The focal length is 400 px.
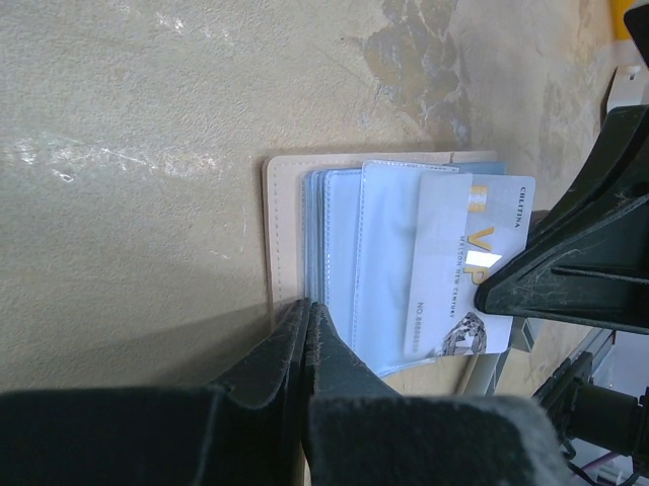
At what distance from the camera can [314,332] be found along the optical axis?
109 millimetres

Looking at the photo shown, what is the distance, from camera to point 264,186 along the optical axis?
13.6 cm

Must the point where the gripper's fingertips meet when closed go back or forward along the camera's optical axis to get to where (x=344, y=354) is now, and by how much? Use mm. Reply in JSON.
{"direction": "back", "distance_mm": 55}

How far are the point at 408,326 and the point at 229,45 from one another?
0.130m

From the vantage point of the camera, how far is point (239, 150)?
0.421 feet

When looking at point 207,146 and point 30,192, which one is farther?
point 207,146

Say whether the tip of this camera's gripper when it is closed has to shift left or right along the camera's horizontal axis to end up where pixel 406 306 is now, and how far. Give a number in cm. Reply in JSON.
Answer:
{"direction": "right", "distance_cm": 4.1}

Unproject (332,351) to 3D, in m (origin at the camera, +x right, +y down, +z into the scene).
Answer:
(0.000, 0.025, 0.095)

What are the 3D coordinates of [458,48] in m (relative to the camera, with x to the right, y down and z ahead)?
(0.071, -0.111, 0.219)

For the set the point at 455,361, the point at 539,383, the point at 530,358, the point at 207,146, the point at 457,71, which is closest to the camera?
the point at 207,146

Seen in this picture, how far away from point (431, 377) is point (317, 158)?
6.15 inches

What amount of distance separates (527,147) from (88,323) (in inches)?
12.36

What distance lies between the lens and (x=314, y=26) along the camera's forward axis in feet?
0.476

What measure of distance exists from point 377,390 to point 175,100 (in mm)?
95

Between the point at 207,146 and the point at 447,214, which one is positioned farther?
the point at 447,214

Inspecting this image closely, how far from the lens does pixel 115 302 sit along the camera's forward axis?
0.347ft

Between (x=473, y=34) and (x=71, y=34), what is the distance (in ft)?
0.697

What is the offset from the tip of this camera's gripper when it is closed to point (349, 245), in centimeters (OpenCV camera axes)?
(1.5, -2.5, 0.4)

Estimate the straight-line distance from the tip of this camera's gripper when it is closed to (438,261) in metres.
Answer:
0.063

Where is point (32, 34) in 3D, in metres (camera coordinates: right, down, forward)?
(-0.067, -0.048, 0.088)

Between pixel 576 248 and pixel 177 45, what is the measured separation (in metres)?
0.173

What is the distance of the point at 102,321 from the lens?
104 mm

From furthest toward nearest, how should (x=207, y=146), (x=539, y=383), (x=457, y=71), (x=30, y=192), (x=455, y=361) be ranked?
(x=539, y=383) > (x=455, y=361) > (x=457, y=71) > (x=207, y=146) > (x=30, y=192)

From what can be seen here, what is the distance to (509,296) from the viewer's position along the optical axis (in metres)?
0.176

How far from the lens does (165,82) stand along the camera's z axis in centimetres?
10.9

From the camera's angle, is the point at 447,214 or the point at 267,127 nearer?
the point at 267,127

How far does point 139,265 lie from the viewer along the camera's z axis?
4.31 inches
